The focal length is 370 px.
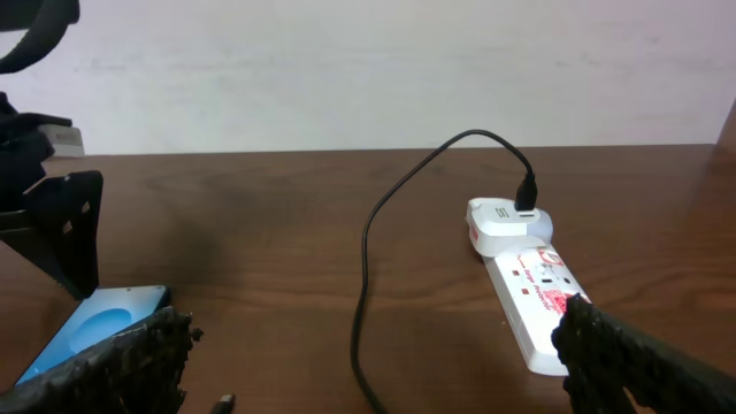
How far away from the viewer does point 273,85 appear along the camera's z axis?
56.1 centimetres

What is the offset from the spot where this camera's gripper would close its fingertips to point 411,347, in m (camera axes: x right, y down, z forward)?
(0.036, 0.075, 0.192)

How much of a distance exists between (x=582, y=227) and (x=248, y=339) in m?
0.360

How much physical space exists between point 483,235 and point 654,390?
0.916 ft

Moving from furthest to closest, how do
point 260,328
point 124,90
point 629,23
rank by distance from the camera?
point 124,90 → point 629,23 → point 260,328

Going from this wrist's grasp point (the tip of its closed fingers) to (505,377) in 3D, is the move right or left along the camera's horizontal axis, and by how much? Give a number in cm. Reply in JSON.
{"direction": "right", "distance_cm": 9.9}

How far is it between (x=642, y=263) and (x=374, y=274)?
25.6 cm

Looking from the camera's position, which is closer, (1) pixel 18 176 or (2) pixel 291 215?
(1) pixel 18 176

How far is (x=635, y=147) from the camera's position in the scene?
579 millimetres

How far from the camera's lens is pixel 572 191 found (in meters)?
0.474

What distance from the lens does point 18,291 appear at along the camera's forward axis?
0.364 m

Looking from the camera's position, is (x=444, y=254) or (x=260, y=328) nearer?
(x=260, y=328)

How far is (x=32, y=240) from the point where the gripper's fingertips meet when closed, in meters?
0.190

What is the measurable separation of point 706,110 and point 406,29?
480 mm

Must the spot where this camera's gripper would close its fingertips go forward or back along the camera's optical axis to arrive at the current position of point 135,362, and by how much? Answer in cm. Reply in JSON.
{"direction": "back", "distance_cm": 2.1}

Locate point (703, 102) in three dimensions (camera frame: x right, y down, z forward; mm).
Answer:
(514, -156, 562)

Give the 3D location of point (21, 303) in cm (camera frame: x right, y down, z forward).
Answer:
(-32.6, 9.3, 35.1)

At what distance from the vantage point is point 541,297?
0.285 meters

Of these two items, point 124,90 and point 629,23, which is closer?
point 629,23

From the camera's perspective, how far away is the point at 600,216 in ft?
1.389

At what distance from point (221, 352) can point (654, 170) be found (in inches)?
22.99

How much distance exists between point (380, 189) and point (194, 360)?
0.300 metres

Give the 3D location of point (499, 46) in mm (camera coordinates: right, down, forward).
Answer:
(192, -226, 527)

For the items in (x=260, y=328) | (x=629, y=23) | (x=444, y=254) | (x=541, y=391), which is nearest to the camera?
(x=541, y=391)

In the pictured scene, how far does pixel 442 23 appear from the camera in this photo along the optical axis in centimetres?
51.3

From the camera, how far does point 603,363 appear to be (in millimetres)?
79

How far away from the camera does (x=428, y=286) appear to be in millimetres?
341
